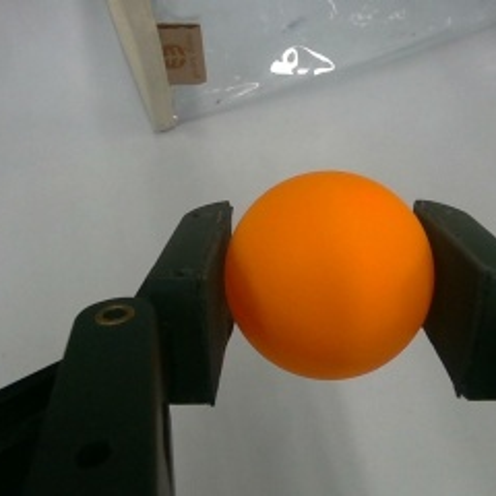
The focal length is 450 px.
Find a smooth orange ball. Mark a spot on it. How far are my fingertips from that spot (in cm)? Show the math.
Where the fingertips would meet: pixel (326, 273), depth ≈ 11.2 cm
Smooth orange ball: pixel (329, 265), depth ≈ 8.2 cm
Forward = object depth − fingertip depth = 8.2 − 11.2 = -3.0 cm
Right of the fingertips ≈ -0.2 cm
Down from the fingertips ≈ -0.3 cm
Total distance = √(forward² + right² + down²) = √((-3.0)² + (-0.2)² + (-0.3)²) = 3.0 cm
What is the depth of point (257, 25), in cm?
24.8
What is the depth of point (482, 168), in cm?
21.9
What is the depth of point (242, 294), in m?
0.088
